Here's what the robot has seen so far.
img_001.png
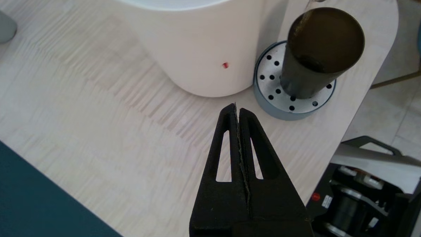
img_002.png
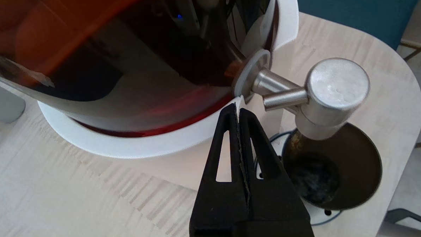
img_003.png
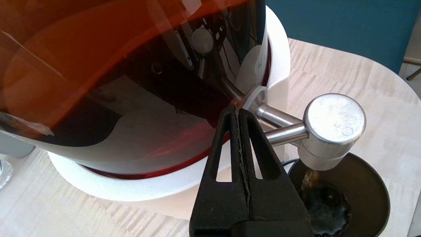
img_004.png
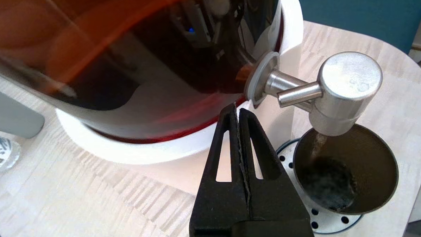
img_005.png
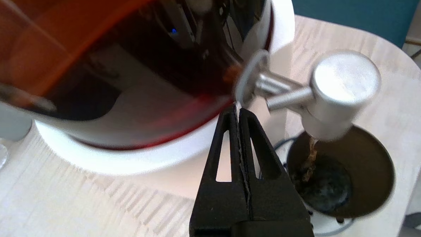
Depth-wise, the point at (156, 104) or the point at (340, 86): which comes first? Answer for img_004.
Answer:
the point at (340, 86)
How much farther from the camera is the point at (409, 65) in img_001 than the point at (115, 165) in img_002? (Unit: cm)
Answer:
62.9 cm
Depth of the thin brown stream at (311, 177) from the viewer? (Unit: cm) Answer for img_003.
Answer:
20.1 cm
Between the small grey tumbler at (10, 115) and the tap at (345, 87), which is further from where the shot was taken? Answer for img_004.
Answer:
the small grey tumbler
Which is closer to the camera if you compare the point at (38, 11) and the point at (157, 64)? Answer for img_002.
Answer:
the point at (38, 11)
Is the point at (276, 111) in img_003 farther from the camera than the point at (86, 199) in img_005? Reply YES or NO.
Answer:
NO
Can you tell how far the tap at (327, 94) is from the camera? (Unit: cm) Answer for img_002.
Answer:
9.3 cm
